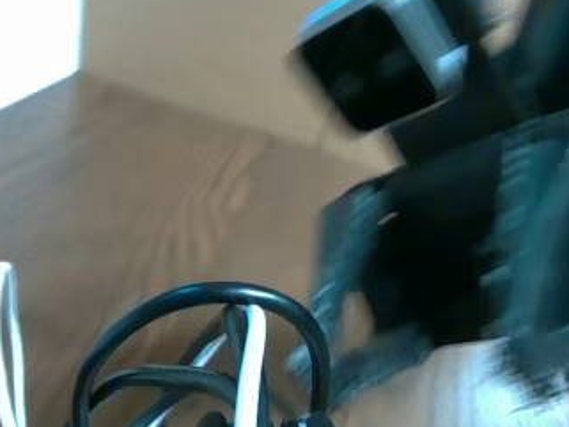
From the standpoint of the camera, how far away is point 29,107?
2.607 ft

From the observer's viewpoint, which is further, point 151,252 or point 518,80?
point 151,252

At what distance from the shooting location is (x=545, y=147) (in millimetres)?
166

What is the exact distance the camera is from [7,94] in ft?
2.53

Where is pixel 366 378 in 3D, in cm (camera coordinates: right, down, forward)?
(2.5, 5.2, 17.9)

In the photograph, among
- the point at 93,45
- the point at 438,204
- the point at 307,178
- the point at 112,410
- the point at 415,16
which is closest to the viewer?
the point at 415,16

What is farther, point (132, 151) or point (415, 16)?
point (132, 151)

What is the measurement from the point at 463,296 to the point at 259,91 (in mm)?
729

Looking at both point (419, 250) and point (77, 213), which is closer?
point (419, 250)

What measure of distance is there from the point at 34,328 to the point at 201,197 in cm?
29.2

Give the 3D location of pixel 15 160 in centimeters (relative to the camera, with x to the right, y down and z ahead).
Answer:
(-31.3, -6.2, 66.2)

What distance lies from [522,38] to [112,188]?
516 millimetres

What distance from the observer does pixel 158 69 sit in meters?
0.91

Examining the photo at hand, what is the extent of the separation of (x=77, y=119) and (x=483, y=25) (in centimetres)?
70.4

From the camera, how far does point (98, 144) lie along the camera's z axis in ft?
2.47

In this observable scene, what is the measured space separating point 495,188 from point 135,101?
79.6 cm

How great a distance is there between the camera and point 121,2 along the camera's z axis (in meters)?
0.87

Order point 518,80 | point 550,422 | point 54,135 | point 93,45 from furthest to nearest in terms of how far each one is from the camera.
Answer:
point 93,45
point 54,135
point 550,422
point 518,80

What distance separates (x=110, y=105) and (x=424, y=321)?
2.500ft

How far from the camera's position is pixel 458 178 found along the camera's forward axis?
0.19 metres

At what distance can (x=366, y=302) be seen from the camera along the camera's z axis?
0.21 metres

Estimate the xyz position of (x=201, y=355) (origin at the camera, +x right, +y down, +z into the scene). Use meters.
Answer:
(-0.069, 0.117, 0.469)

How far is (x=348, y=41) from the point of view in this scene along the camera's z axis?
0.18 m
